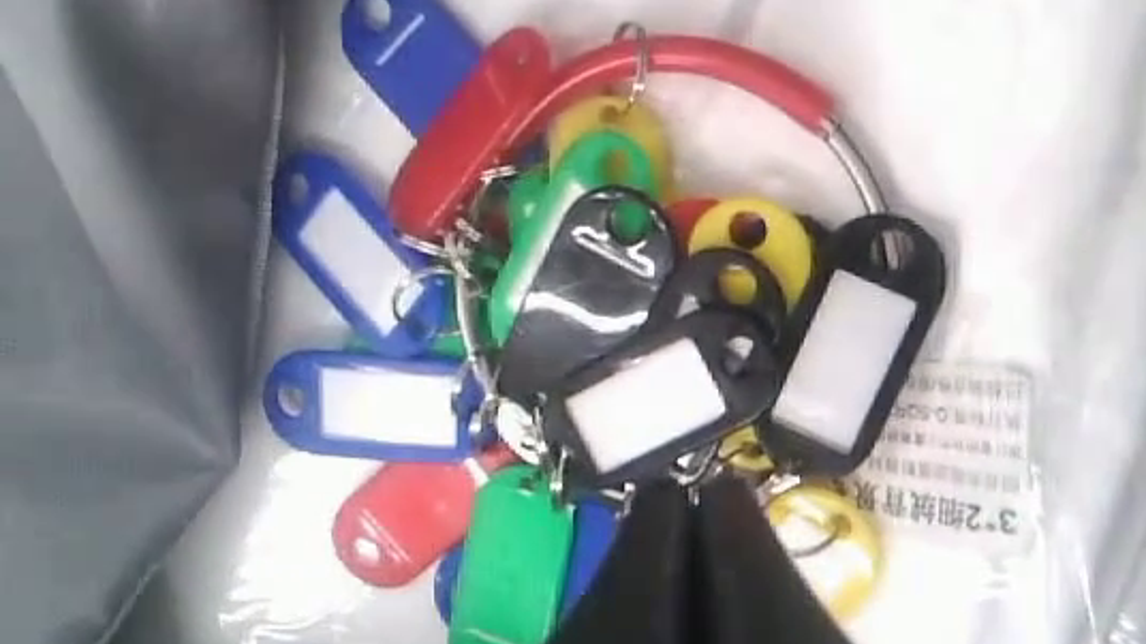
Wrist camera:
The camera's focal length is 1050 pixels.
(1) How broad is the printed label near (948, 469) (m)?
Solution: The printed label near (948, 469): about 0.025 m.
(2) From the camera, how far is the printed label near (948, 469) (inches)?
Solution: I'd estimate 7.2 in.
